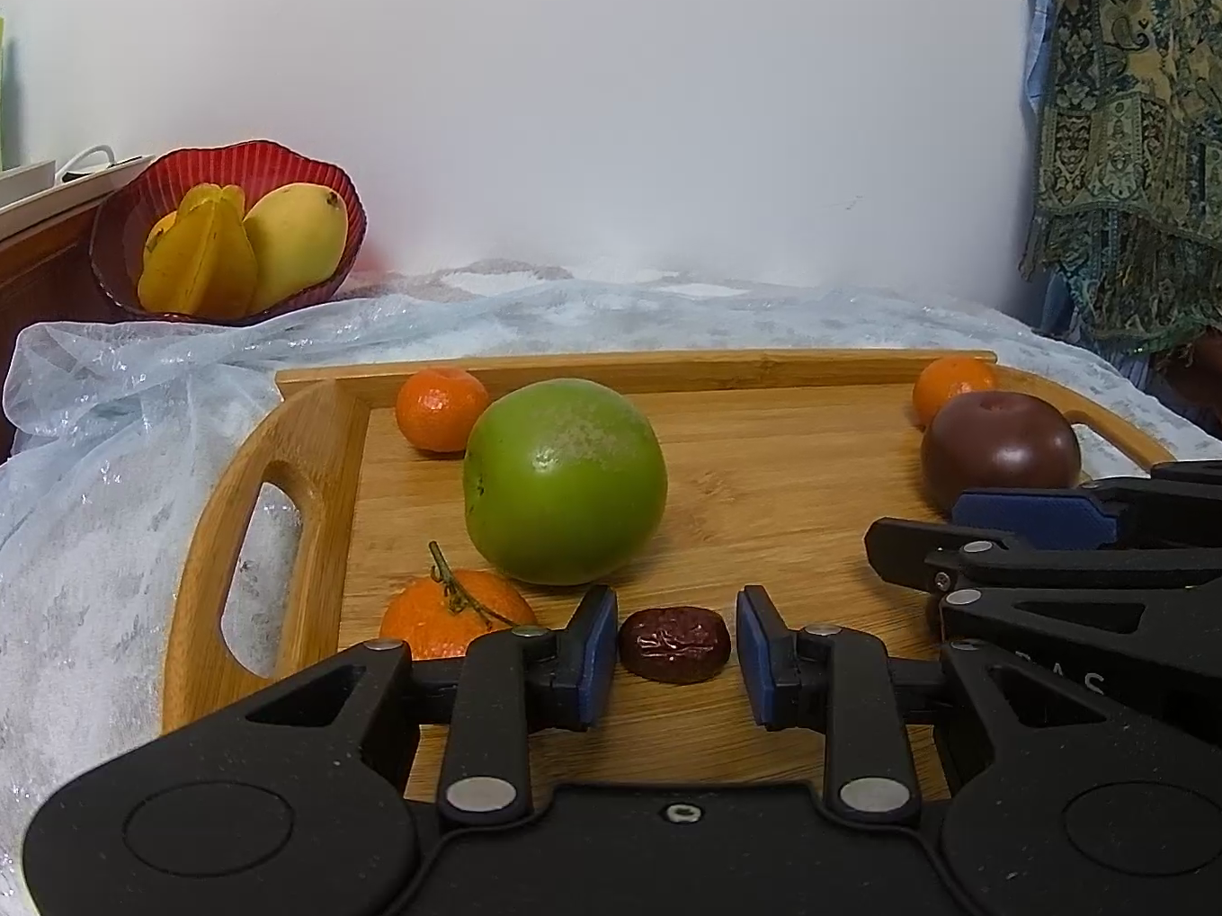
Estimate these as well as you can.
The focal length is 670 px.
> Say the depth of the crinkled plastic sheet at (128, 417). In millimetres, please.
253
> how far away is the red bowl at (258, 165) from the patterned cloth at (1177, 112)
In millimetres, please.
958
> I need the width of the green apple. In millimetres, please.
56
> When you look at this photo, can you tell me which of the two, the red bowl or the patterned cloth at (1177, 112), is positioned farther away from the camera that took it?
patterned cloth
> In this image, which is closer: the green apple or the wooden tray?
green apple
